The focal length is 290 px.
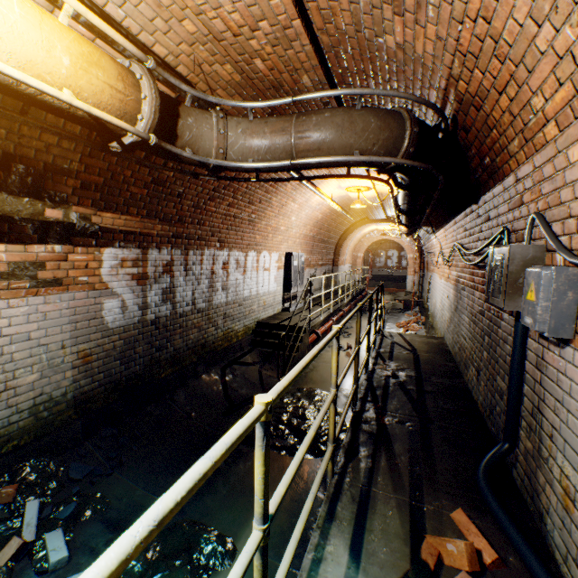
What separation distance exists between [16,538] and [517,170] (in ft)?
16.2

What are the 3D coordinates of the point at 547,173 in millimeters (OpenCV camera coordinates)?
(1617, -719, 1806)

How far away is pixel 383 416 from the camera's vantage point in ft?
10.7

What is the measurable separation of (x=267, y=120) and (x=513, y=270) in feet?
7.49

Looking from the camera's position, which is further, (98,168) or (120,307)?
(120,307)

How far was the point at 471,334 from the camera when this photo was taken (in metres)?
4.04

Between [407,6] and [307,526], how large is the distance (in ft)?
15.0

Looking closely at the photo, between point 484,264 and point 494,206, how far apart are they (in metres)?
0.85

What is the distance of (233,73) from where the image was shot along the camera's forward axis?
328cm

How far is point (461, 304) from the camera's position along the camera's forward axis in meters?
4.80

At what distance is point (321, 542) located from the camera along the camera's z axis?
71.4 inches

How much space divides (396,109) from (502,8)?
956mm

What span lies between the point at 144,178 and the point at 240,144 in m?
2.01

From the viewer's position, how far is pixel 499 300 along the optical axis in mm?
2146

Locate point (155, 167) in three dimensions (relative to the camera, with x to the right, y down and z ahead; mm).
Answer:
(-1205, -1098, 2613)

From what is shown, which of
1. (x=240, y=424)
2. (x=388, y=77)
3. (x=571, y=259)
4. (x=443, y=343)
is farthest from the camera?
(x=443, y=343)

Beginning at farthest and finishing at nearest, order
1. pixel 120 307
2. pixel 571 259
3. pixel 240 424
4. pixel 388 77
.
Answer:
pixel 120 307 → pixel 388 77 → pixel 571 259 → pixel 240 424

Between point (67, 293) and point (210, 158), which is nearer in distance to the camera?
point (210, 158)

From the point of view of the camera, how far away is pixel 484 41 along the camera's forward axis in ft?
5.80

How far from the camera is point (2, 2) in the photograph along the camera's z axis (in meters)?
1.27

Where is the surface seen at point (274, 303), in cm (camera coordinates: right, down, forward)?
(-46, 46, 888)

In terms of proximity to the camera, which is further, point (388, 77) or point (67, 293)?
point (67, 293)

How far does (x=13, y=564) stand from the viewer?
7.70 feet
